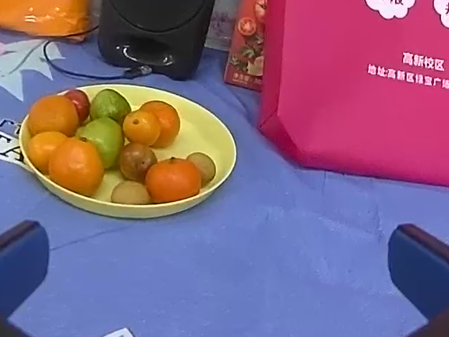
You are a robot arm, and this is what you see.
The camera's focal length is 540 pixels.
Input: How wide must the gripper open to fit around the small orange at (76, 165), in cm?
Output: Something like 4.1 cm.
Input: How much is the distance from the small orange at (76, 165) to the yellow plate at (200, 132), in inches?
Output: My estimate is 6.0 in.
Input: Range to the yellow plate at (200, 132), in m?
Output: Estimated at 0.500 m.
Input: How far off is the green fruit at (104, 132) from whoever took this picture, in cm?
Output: Its depth is about 41.6 cm.
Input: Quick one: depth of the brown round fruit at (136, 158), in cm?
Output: 41.0 cm from the camera.
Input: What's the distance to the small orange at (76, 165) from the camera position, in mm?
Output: It's about 374 mm away.
